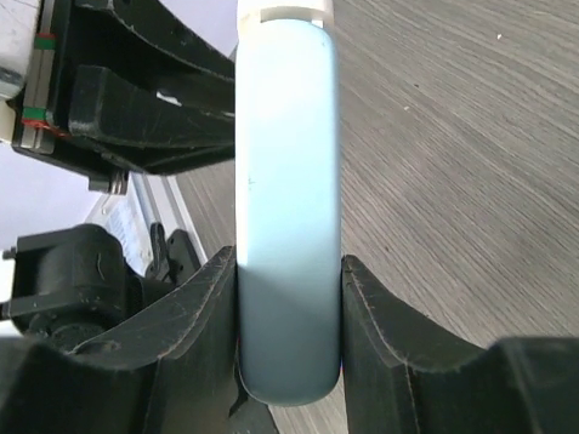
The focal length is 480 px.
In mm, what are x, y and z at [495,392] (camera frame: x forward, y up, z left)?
(42, -15, -18)

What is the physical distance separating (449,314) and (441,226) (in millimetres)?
53

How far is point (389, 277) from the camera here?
0.979 ft

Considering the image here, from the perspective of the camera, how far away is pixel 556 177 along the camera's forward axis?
0.796 feet

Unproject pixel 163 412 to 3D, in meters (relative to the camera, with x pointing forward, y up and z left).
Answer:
(0.065, -0.026, 0.017)

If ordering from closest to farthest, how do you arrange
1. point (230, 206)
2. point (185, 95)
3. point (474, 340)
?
point (185, 95)
point (474, 340)
point (230, 206)

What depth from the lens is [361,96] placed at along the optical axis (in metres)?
0.36

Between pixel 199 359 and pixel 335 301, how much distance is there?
4.8 cm

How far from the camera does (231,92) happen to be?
8.37 inches

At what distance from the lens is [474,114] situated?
0.946 feet

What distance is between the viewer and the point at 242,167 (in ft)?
0.41

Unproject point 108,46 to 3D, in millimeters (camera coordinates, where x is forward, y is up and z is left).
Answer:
(173, 63, 66)

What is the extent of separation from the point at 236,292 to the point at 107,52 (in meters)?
0.11

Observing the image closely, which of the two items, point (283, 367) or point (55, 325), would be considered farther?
point (55, 325)

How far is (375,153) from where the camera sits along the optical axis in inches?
13.24

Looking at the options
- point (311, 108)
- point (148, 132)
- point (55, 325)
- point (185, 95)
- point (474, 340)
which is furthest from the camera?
point (55, 325)

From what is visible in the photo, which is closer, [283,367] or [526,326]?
[283,367]

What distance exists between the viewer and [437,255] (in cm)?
27.8

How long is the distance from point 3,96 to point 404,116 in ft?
0.87

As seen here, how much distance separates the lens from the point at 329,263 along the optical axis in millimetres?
124

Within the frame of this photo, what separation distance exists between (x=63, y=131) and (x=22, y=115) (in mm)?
13

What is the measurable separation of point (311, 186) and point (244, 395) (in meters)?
0.28

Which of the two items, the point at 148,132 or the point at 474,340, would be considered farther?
the point at 474,340
